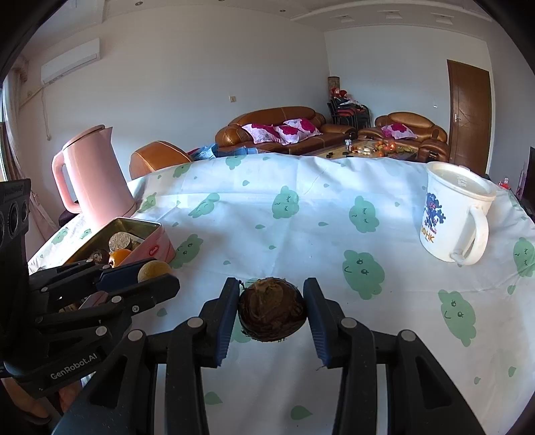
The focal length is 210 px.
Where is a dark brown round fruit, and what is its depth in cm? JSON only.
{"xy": [272, 309], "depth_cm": 10.1}
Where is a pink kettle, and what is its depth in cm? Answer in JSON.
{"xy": [104, 197], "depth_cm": 32.9}
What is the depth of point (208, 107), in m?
2.30
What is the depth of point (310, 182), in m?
0.32
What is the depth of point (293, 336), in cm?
14.8
